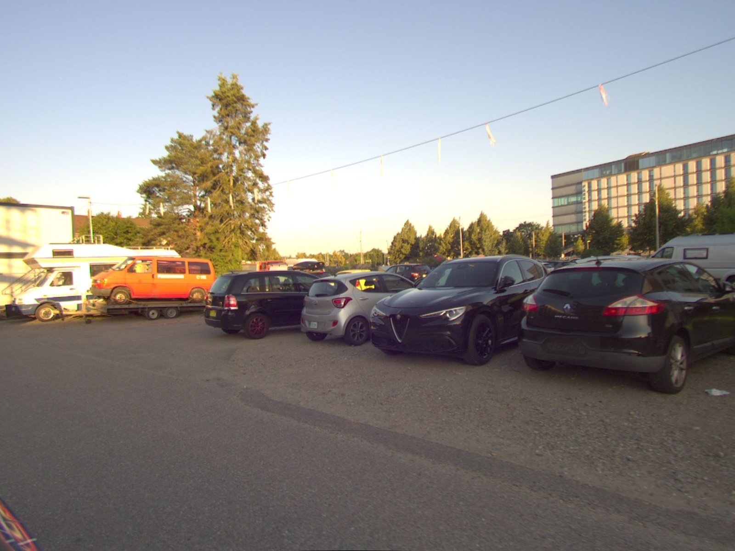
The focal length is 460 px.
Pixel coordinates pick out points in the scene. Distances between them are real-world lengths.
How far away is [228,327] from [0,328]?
11.3 metres

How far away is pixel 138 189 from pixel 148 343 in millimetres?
43344

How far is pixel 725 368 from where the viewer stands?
6010 mm

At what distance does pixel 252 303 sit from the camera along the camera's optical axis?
10920 millimetres

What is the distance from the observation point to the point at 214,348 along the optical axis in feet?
32.7

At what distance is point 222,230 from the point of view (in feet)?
146

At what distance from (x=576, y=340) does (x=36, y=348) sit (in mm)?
11757

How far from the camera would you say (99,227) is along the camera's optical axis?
62.8 metres

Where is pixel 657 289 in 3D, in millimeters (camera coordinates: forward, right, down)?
(5141, 3178, 149)

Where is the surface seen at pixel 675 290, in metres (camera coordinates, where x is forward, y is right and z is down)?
(5.25, 3.45, 0.17)

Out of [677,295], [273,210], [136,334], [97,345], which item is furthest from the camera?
[273,210]

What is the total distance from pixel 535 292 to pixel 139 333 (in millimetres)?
11949

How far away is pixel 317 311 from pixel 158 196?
47.1 metres

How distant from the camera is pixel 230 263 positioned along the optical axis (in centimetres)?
4210

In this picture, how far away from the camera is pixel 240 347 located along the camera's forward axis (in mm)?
10007

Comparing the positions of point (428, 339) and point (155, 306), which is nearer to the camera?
point (428, 339)

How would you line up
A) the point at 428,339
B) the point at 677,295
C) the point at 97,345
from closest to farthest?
the point at 677,295 < the point at 428,339 < the point at 97,345

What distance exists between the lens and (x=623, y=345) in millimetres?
4879

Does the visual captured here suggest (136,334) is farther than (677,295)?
Yes

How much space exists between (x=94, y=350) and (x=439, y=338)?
817cm

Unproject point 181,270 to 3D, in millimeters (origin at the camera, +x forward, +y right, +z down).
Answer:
(18843, -7757, -217)

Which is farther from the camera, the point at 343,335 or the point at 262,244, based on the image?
the point at 262,244

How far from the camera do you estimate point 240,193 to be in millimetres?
40784
